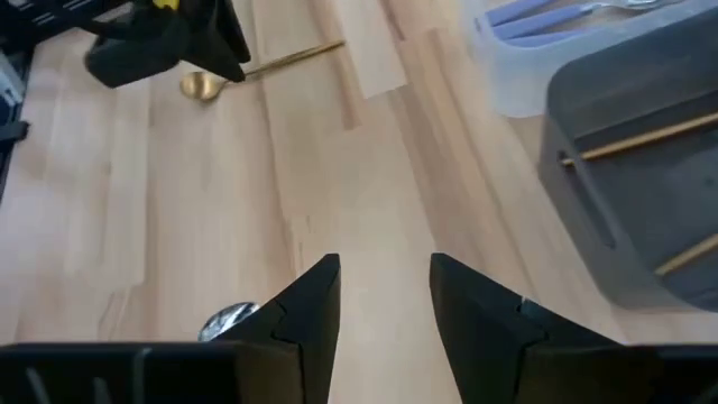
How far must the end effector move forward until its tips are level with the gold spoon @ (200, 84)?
31.3 centimeters in the pointing direction.
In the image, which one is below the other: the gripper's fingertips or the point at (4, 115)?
The gripper's fingertips appear below the point at (4, 115) in the image.
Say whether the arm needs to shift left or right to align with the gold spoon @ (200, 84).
Left!
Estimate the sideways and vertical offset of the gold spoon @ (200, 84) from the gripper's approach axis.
Move 17.8 centimeters left and 3.9 centimeters up.
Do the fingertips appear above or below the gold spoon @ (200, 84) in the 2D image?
The fingertips appear below the gold spoon @ (200, 84) in the 2D image.
